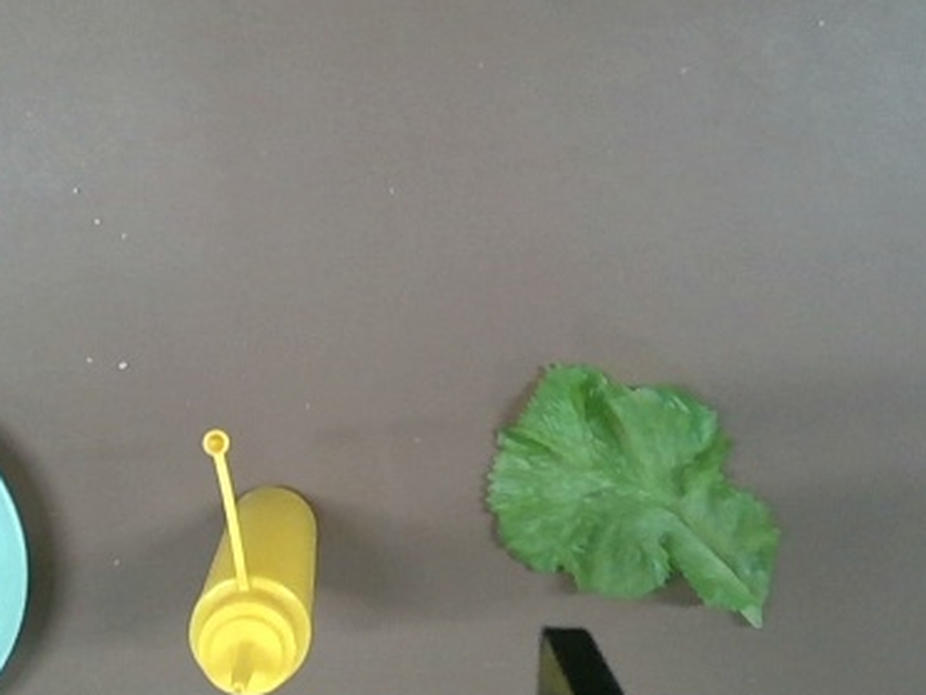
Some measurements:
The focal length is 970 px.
> Which side of the frame should the arm head for if it wants to avoid the lettuce: left or right?
Left.
> If the photo is flipped horizontally, on which side of the yellow squeeze bottle @ (255, 606) would the lettuce appear: right or left?
Left.
> Would shoving the yellow squeeze bottle @ (255, 606) leftward bring it closer to the middle of the picture?
No.
